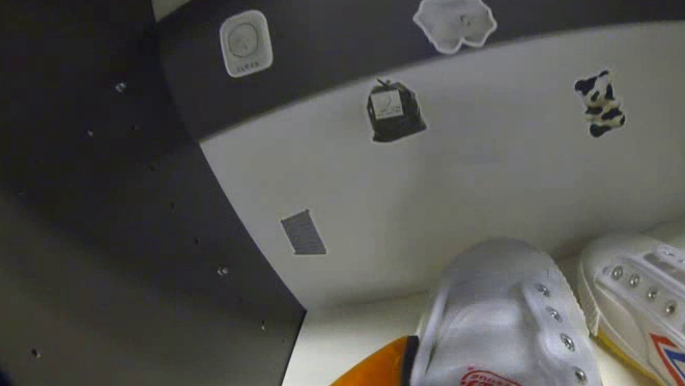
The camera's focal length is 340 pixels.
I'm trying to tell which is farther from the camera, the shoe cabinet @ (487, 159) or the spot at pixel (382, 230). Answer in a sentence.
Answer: That's the spot at pixel (382, 230).
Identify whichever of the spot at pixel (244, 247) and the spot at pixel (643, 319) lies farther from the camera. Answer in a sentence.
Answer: The spot at pixel (244, 247) is deeper.
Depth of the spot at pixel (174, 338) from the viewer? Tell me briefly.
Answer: 15.5 cm, roughly.
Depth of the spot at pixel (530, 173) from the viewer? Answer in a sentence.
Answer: The camera is 19.4 cm from the spot at pixel (530, 173).
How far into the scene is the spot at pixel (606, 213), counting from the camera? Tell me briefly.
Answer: Looks like 19.6 cm.
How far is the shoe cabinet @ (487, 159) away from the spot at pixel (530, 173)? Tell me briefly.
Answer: About 3.4 cm, straight-line.
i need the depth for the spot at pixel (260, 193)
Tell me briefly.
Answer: Approximately 23.7 cm.
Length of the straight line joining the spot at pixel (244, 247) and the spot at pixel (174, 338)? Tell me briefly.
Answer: Straight line: 10.8 cm.
